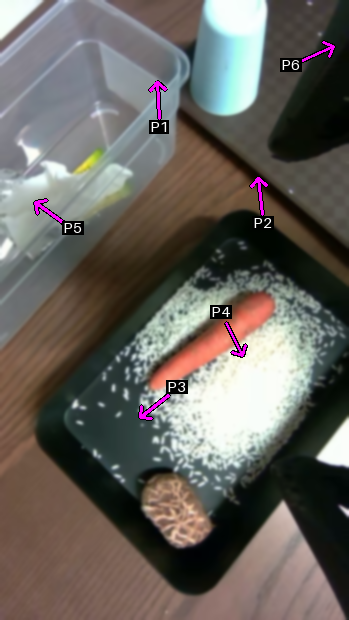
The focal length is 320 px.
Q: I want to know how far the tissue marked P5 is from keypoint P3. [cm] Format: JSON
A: {"result_cm": 22.1}
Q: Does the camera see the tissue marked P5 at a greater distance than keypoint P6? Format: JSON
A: {"result": true}
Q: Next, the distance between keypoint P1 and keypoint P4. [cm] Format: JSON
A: {"result_cm": 26.2}
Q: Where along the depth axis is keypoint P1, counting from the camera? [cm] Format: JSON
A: {"result_cm": 28.3}
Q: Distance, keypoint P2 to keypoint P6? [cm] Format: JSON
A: {"result_cm": 30.2}
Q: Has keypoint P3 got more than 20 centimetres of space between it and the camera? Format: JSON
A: {"result": true}
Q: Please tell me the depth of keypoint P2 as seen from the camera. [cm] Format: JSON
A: {"result_cm": 33.9}
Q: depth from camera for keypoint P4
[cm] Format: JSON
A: {"result_cm": 29.9}
